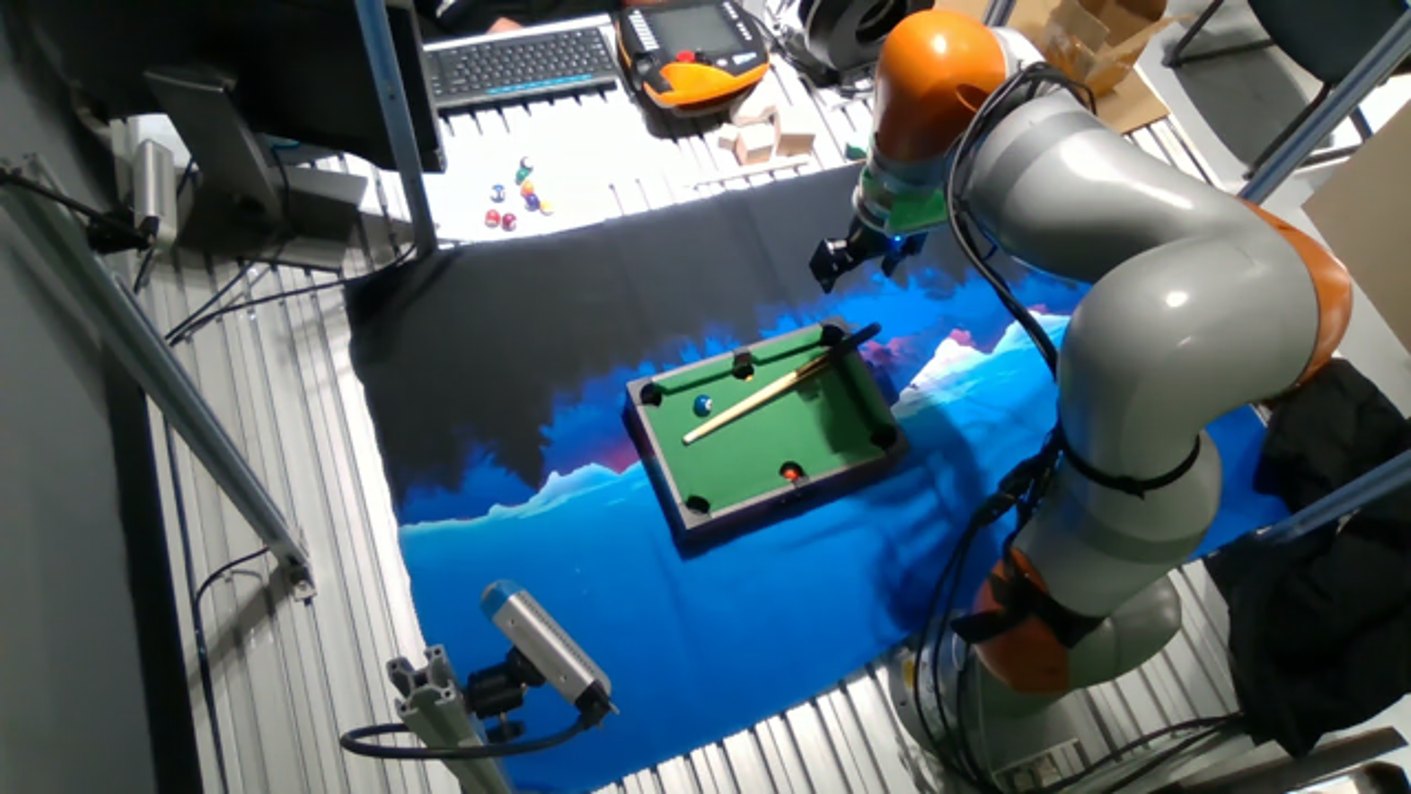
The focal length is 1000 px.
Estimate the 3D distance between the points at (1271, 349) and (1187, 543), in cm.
21.6
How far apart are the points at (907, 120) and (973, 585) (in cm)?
46.9
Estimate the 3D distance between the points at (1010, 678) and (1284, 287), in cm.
44.9
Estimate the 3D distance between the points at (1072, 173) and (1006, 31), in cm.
26.5
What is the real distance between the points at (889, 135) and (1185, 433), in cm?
45.2
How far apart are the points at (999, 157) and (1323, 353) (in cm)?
29.9
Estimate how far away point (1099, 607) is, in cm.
89.8
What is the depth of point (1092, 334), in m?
0.730
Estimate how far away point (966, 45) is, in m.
0.948
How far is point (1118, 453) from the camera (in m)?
0.769
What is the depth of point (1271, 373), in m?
0.714
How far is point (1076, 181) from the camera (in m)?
0.821
